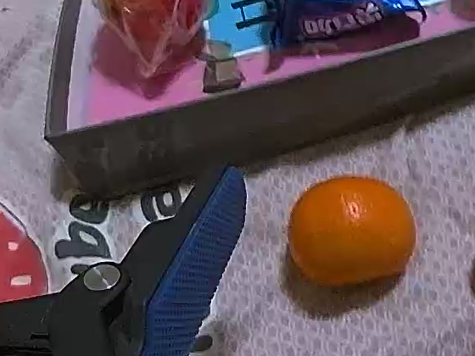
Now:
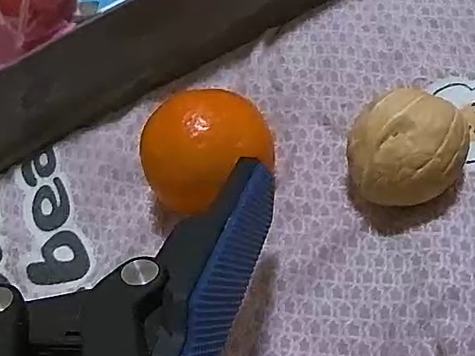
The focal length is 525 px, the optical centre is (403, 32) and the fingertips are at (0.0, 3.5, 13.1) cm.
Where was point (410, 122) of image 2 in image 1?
out of view
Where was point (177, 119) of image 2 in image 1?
[334, 204]
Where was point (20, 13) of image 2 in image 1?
[157, 47]
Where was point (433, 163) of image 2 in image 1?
out of view
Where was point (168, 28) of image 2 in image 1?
[316, 103]
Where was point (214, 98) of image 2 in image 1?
[369, 188]
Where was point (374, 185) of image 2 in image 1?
out of view
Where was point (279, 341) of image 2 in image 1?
out of view
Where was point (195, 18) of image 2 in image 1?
[343, 97]
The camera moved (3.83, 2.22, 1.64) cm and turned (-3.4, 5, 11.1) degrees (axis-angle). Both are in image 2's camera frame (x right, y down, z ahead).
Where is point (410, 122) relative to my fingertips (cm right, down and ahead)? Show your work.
Match in image 1: out of view, so can't triangulate
Depth: about 13.2 cm
Right of the camera = (x - centre x) * depth / focal length = (410 - 403) * 13.2 / 525 = 0.2 cm
Down from the camera = (y - centre y) * depth / focal length = (122 - 32) * 13.2 / 525 = 2.3 cm
From the fingertips = (right, down, depth) - fingertips = (0.2, 2.3, 13.2) - (0.0, 3.5, 13.1) = (0.2, -1.2, 0.1) cm
Would the fingertips close on that exact spot? maybe
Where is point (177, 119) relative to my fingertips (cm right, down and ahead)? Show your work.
Match in image 1: (334, 204)
Lens distortion: too large to triangulate
Depth: about 13.1 cm
Right of the camera: about -6.1 cm
Down from the camera: about 2.4 cm
From the fingertips = (right, down, depth) - fingertips = (-6.1, 2.4, 13.1) - (0.0, 3.5, 13.1) = (-6.1, -1.1, 0.0) cm
Would the fingertips close on that exact spot? no
